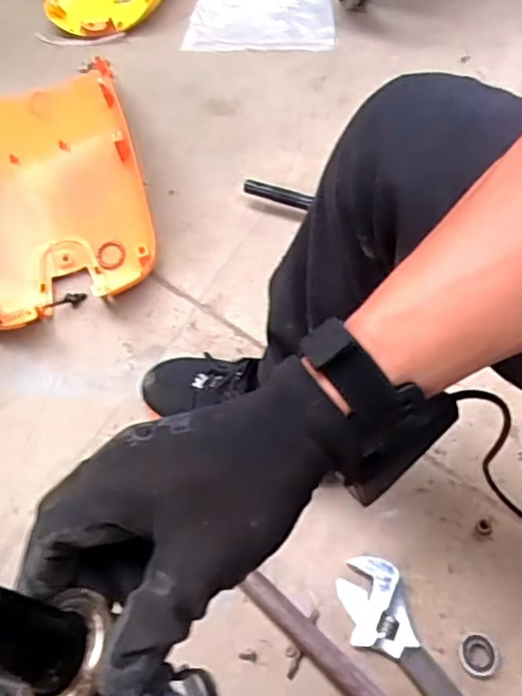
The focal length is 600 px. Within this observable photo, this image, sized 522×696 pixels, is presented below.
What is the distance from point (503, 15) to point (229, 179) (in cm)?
80.1

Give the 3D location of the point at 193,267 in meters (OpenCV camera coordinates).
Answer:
(-0.105, -0.128, 0.930)

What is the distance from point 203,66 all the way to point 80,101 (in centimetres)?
37.8

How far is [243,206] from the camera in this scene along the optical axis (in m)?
0.979

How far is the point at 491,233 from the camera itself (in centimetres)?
24.8

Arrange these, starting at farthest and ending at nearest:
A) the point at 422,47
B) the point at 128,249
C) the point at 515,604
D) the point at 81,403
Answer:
the point at 422,47, the point at 128,249, the point at 81,403, the point at 515,604

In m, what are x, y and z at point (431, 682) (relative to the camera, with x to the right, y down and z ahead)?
(0.158, 0.301, 0.591)

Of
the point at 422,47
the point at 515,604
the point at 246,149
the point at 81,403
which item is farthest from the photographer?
the point at 422,47

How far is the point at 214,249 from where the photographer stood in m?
0.942

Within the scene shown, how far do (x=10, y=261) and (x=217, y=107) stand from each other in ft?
1.700

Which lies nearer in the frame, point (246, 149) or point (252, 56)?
point (246, 149)

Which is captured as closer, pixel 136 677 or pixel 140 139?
pixel 136 677

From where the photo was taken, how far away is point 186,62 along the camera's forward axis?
1298mm

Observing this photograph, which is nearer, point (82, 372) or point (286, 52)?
point (82, 372)

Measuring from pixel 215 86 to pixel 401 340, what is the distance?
3.929 ft

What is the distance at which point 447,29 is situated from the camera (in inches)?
48.26

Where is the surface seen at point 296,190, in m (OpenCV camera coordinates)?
(0.059, -0.259, 0.953)

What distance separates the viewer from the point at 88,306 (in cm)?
89.9

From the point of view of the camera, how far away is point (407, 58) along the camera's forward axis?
1.186m

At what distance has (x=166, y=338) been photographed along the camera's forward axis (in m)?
0.853

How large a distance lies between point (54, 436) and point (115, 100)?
0.550 m

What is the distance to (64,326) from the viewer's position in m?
0.875

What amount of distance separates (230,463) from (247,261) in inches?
26.39
